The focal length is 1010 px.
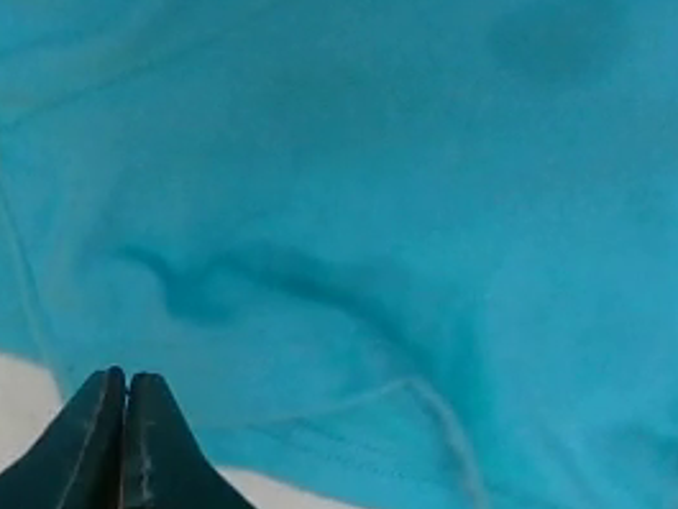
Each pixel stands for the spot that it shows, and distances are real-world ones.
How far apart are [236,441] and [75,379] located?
0.046 metres

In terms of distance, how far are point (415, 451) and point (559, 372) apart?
1.69 inches

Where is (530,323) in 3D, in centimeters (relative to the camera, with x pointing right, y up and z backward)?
(4.5, -1.7, -25.0)

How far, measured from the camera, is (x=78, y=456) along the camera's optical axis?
10.6 cm

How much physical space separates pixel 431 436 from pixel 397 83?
3.66 inches

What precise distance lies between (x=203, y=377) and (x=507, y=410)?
0.077 m

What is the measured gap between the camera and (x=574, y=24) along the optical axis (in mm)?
229

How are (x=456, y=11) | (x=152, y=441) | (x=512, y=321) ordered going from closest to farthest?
(x=152, y=441), (x=456, y=11), (x=512, y=321)

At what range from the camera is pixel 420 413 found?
26.4cm

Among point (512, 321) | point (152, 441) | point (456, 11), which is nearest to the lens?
point (152, 441)

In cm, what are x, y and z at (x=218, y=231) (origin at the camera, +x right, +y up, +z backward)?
(-3.0, 0.6, -24.4)

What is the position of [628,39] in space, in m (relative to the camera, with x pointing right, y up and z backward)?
(0.061, 0.046, -0.230)

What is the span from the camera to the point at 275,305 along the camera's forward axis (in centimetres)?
25.3

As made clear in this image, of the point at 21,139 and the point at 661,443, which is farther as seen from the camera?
the point at 661,443

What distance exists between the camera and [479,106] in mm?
233

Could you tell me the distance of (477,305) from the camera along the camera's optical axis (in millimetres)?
250

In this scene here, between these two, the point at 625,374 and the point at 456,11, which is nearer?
the point at 456,11

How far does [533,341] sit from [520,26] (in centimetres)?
7.4

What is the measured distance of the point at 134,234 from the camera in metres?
0.243

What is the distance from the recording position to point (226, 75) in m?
0.231

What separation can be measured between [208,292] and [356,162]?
0.051 meters

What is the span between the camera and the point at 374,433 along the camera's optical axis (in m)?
0.267

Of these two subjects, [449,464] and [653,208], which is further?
[449,464]
